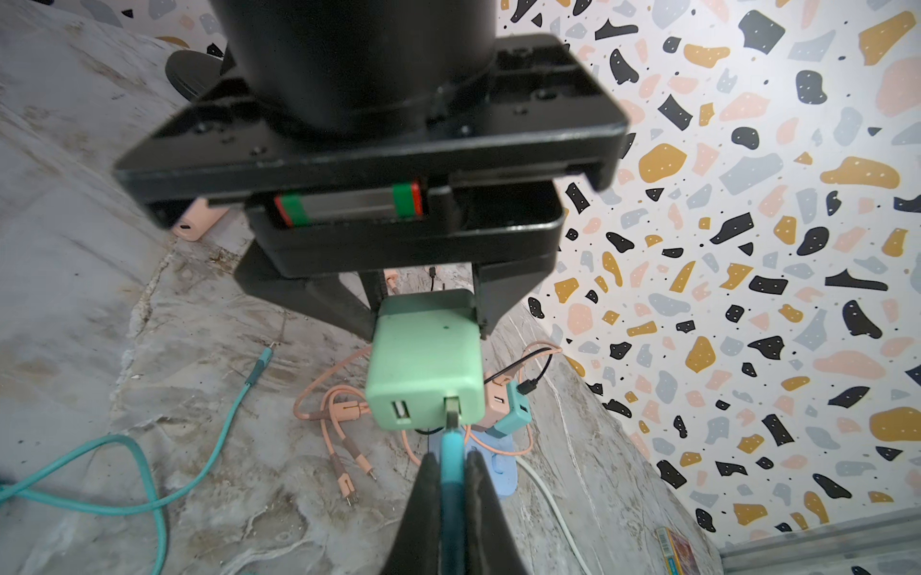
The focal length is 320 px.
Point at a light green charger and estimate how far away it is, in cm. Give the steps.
Pixel: (427, 356)
Edges: (369, 363), (481, 356)
Span in pixels = sqrt((481 - 369)**2 + (363 - 356)**2) = 112 px
True span ~ 3.9 cm
Depth = focal length * true span / span in pixels = 320 * 3.9 / 112 = 11.1 cm
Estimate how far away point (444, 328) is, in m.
0.12
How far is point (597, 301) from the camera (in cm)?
63.3
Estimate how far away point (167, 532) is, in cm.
18.3
